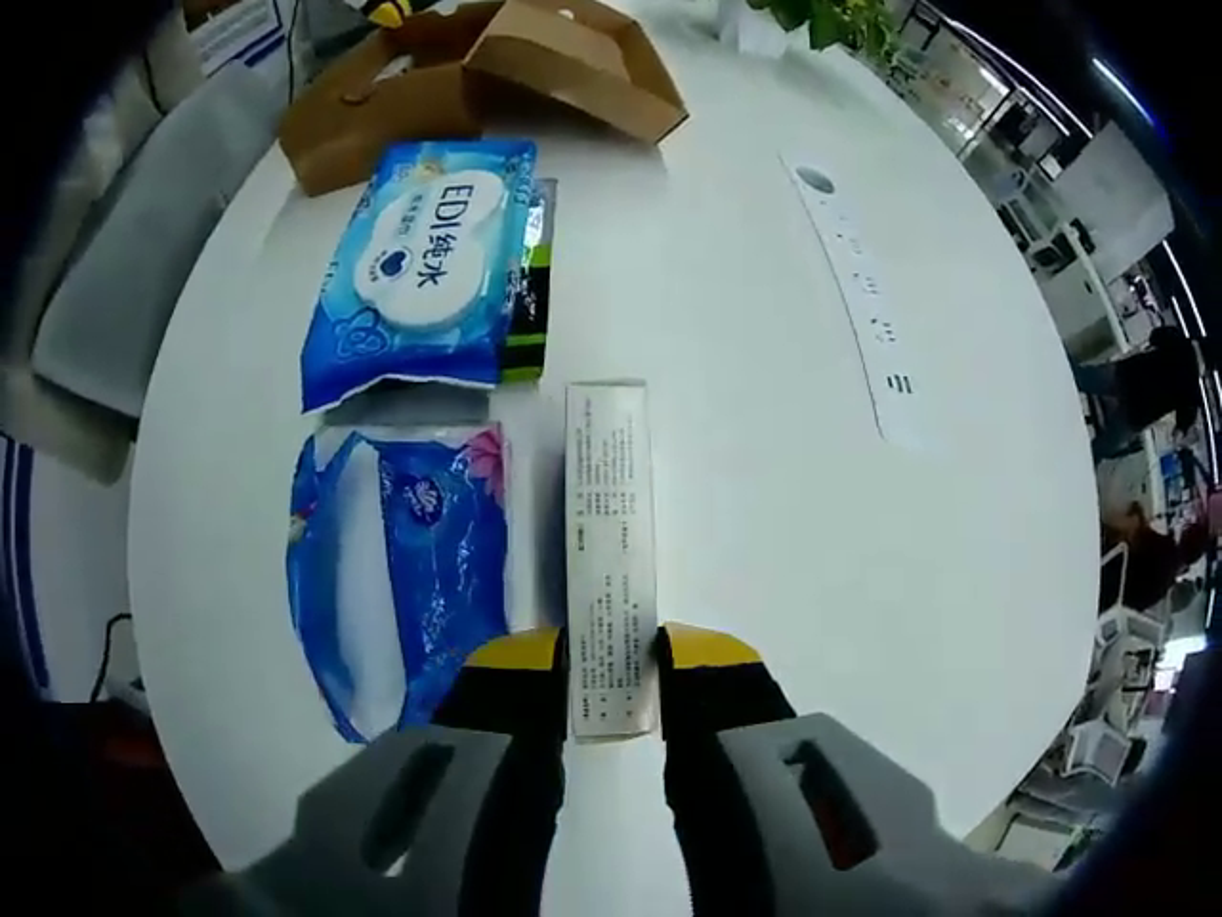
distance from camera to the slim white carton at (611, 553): 119mm.
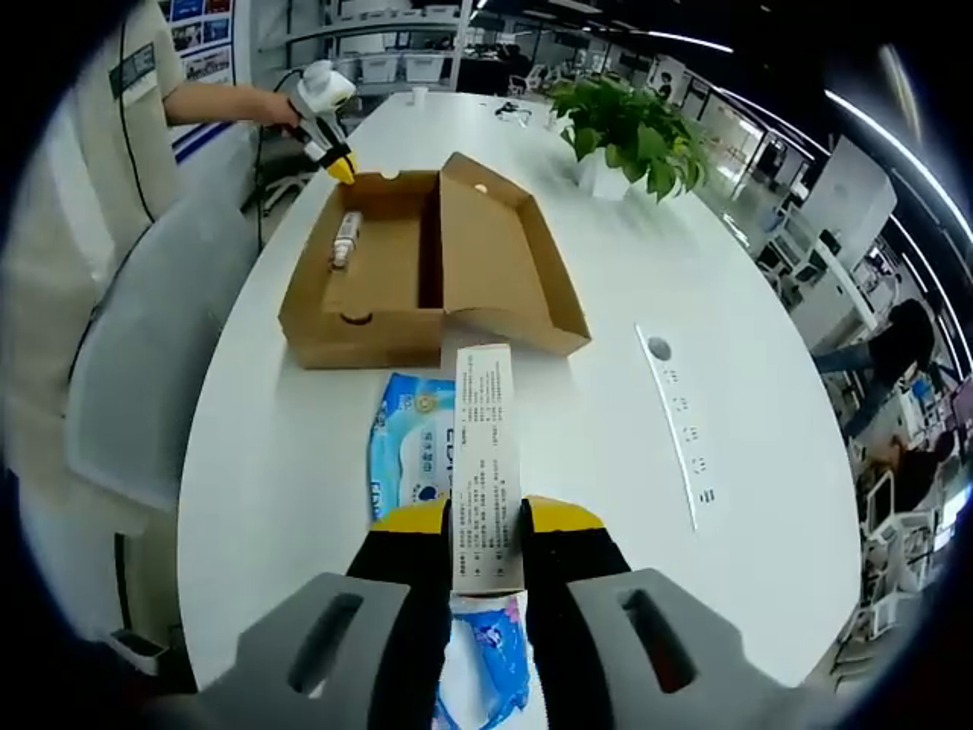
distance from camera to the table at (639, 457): 310mm.
